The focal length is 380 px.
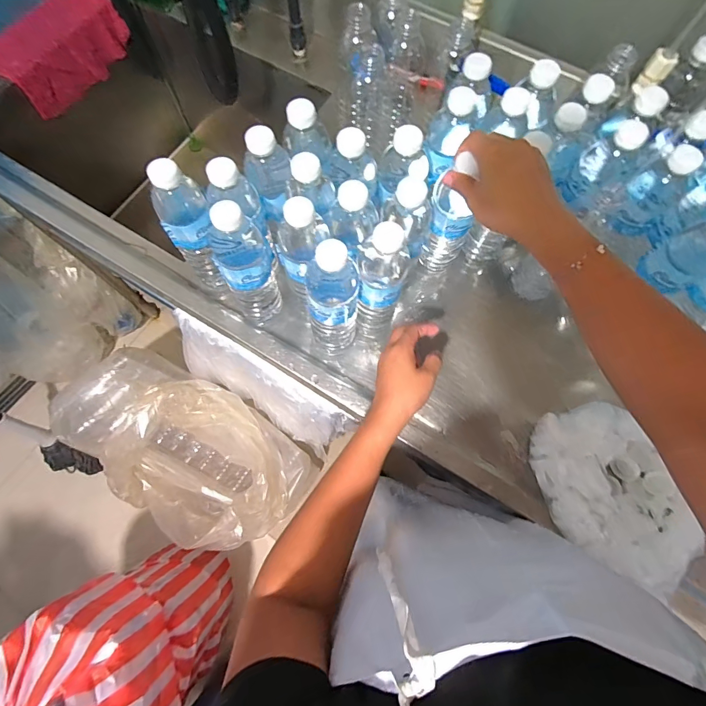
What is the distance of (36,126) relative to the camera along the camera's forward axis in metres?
0.769

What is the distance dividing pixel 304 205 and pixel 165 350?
140.4 centimetres

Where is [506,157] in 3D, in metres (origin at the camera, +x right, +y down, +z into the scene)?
(0.144, -0.184, 0.354)

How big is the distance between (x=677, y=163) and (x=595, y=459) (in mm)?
346

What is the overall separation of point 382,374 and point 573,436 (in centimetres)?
25.9

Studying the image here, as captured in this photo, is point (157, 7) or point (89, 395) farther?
point (89, 395)

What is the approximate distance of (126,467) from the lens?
40.24 inches

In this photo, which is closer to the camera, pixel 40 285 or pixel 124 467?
pixel 124 467

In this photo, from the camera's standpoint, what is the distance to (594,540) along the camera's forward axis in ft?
1.413

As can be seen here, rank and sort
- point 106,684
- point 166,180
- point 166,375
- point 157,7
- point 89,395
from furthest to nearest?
point 166,375 → point 89,395 → point 157,7 → point 106,684 → point 166,180

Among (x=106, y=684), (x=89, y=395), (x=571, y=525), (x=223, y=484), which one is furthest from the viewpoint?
(x=223, y=484)

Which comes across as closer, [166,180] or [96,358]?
[166,180]

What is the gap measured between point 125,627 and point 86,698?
112mm

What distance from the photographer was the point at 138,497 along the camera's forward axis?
1.045 m

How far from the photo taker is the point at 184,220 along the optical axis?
0.439m

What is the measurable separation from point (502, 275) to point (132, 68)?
0.954 m

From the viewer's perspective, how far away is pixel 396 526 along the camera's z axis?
405mm

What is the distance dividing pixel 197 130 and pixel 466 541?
48.28 inches

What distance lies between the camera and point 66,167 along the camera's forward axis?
2.731ft

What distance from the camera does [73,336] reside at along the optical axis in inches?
51.31

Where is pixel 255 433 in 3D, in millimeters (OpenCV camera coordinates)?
(-265, 217, 1018)

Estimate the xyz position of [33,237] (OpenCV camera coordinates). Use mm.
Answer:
(-930, -336, 1097)

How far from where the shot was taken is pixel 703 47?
0.452 metres
